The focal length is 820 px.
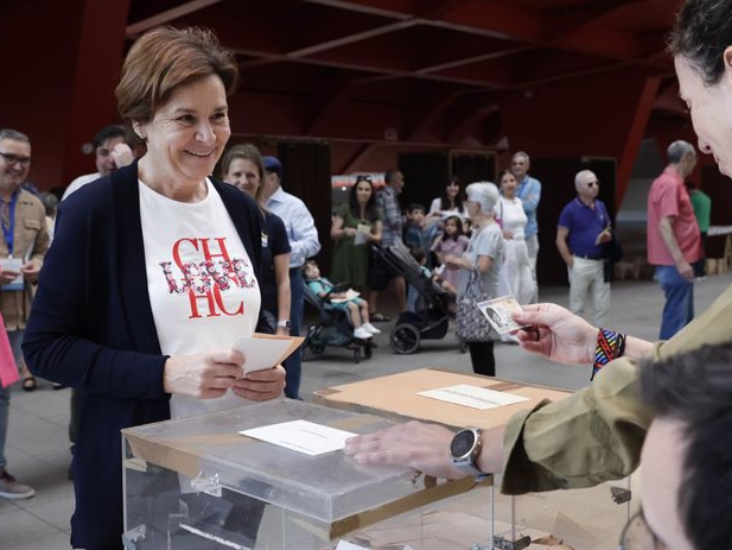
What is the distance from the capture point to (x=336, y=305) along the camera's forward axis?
768 cm

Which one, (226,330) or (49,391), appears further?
(49,391)

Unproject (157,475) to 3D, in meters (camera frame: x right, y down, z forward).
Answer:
(-0.35, 0.34, 1.40)

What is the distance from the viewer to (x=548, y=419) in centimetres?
108

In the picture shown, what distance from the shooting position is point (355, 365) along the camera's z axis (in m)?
7.45

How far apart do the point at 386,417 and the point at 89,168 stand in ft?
25.9

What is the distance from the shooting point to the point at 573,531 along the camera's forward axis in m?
1.72

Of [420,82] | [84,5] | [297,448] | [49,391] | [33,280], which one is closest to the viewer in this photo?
[297,448]

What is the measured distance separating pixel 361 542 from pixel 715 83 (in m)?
0.79

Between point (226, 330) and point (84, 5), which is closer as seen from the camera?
point (226, 330)

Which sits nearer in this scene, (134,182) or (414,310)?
(134,182)

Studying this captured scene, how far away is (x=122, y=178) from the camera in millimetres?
1824

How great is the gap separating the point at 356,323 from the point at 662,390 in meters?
7.04

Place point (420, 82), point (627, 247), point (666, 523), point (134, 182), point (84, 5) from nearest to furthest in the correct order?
point (666, 523), point (134, 182), point (84, 5), point (420, 82), point (627, 247)

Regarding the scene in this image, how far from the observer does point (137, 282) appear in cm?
176

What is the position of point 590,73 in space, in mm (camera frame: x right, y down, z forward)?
(4073, -3663, 14867)

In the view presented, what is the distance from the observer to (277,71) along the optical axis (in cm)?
1457

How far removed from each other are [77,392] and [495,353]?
171 inches

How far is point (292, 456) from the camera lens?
1258 mm

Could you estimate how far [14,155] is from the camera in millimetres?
4378

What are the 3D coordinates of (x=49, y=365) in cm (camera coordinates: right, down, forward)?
(-66, 19, 172)

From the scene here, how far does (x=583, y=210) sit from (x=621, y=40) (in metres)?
7.25

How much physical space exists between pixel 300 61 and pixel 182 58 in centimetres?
1106
